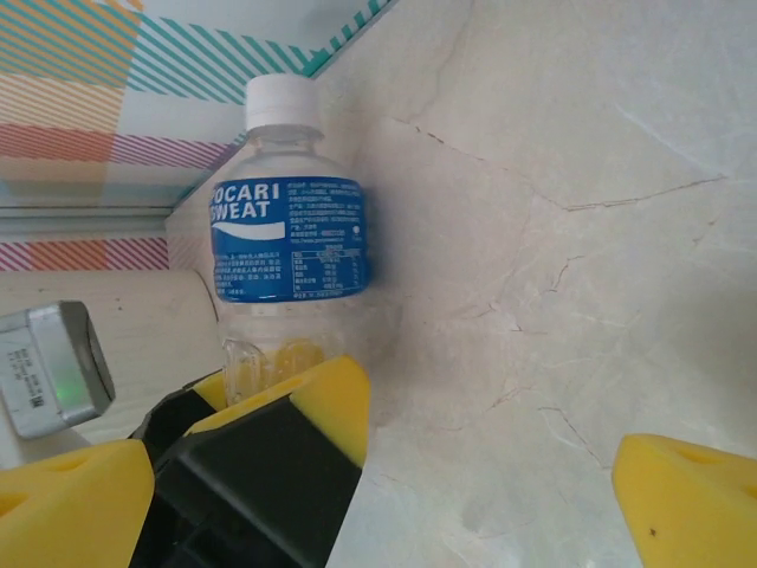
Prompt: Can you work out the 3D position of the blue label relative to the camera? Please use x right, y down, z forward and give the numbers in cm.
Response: -3.0, -1.7, 17.0

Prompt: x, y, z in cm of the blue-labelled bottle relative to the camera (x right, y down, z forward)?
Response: -3.1, -2.7, 16.9

